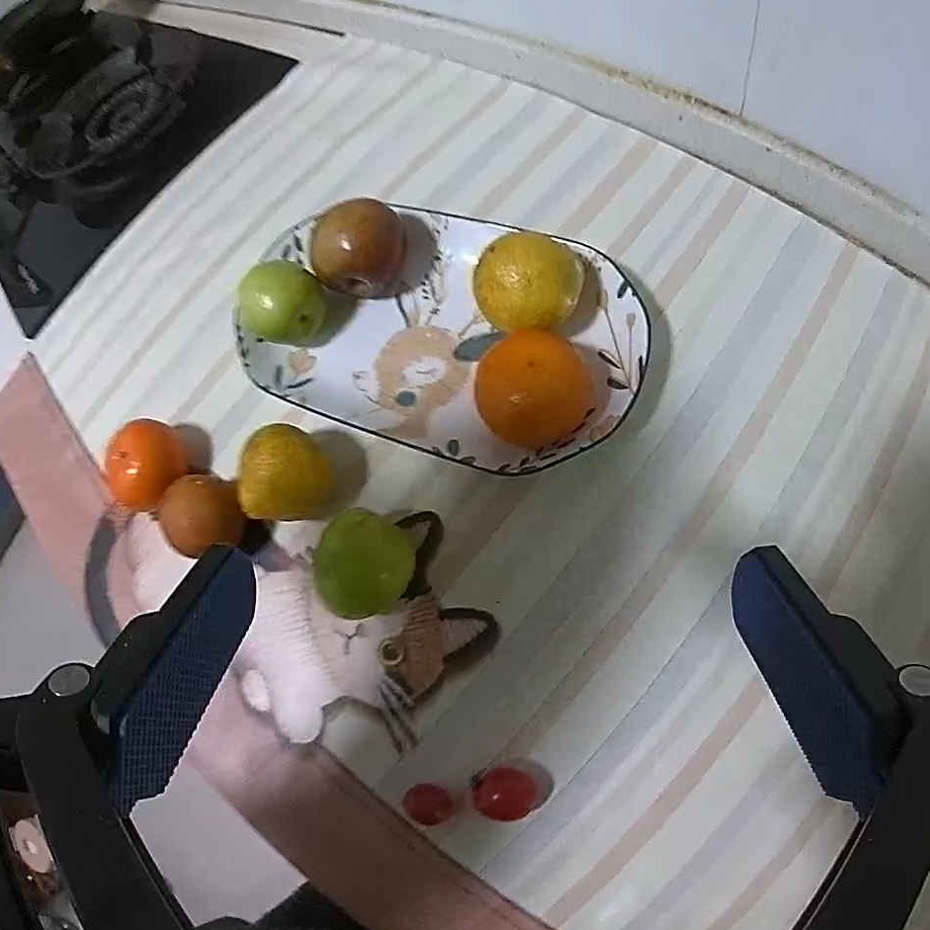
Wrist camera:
Relative to the plate seen at <393, 366>, the orange seen at <531, 383> is, in the camera's directions, 83 mm to the right, 11 mm down and 75 mm back.
For the lemon seen at <525, 277> to end up where the orange seen at <531, 383> is, the camera-frame move is 2 mm to the right, 59 mm down and 20 mm back.
